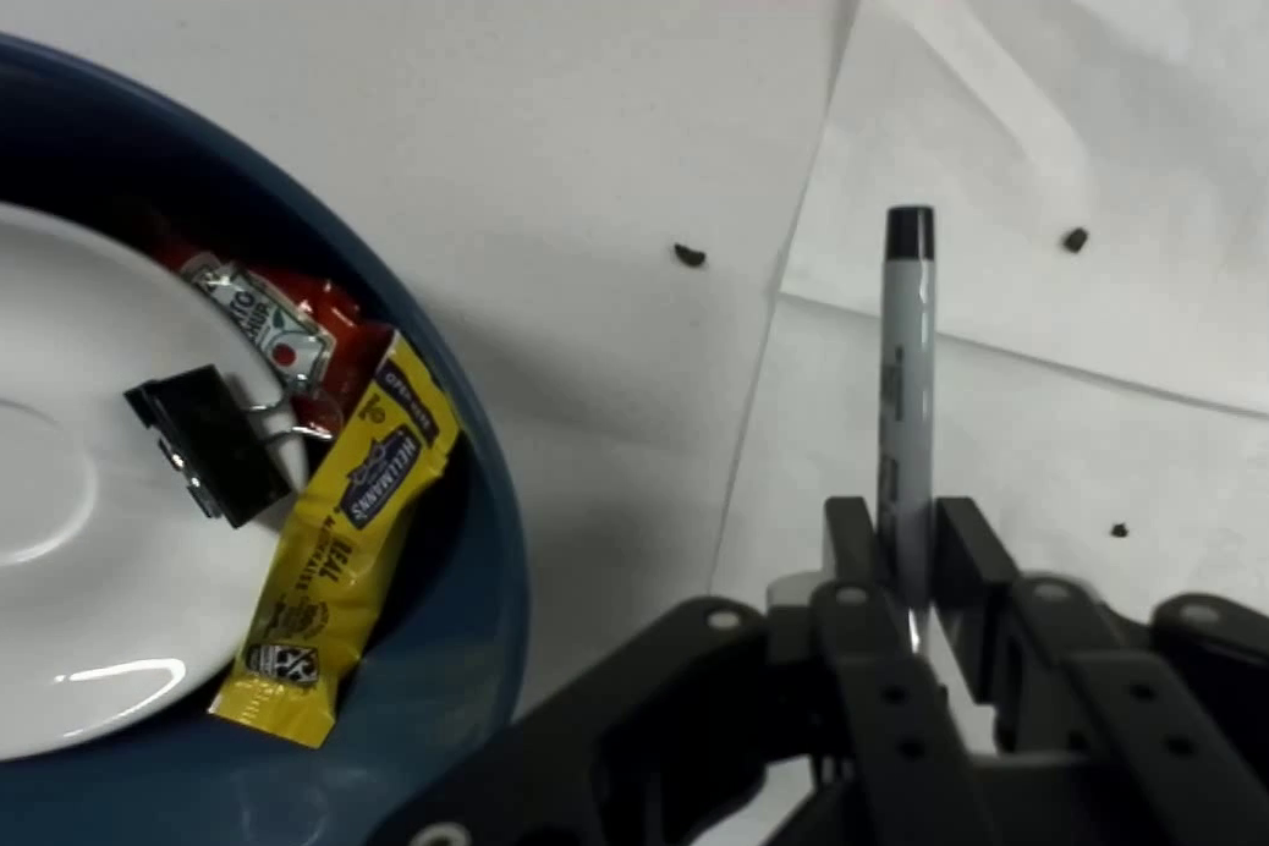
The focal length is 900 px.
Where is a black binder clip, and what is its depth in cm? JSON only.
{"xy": [209, 446], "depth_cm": 19.2}
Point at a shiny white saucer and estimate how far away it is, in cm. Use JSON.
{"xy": [78, 611], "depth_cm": 21.1}
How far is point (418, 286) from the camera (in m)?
0.208
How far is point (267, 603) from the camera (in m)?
0.211
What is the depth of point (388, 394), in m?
0.192
